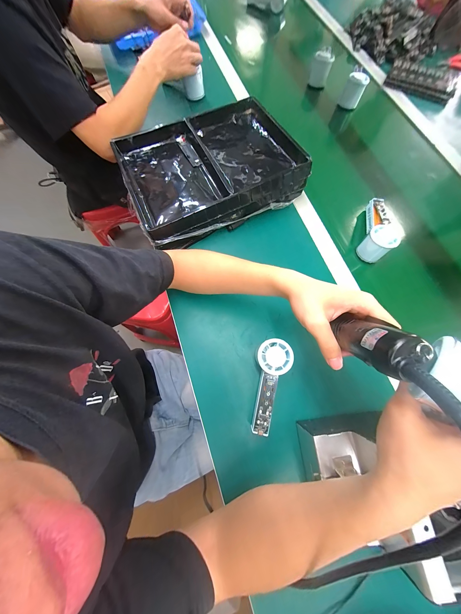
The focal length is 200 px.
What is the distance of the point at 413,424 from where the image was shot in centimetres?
17.7

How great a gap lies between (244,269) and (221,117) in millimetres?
463

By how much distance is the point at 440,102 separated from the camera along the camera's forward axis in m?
0.613

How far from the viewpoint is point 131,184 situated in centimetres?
45.3

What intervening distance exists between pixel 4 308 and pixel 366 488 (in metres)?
0.352

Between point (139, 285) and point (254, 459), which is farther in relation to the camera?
point (254, 459)

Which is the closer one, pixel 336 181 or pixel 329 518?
pixel 329 518

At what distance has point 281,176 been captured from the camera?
414 mm

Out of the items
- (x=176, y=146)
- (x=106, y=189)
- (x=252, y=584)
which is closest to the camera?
(x=252, y=584)

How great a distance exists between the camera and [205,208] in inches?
15.68

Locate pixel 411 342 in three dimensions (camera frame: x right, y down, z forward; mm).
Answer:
(137, 27, 152)

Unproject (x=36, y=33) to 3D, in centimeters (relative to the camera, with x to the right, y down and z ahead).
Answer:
(-36.2, -51.0, 37.5)

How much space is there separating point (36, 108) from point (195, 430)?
0.914 m

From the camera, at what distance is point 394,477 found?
17.4 cm

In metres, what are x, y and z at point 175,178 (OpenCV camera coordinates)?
(-0.124, -0.293, 0.459)

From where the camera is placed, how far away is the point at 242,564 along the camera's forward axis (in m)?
0.223

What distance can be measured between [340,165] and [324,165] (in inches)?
3.83

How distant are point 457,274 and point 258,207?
102.9 cm

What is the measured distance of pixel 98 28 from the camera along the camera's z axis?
0.633 meters

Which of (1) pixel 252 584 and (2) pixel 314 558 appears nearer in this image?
(2) pixel 314 558

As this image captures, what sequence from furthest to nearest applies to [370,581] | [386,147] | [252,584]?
[386,147]
[370,581]
[252,584]

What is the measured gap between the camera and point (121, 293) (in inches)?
10.27

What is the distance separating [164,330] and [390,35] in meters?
1.261
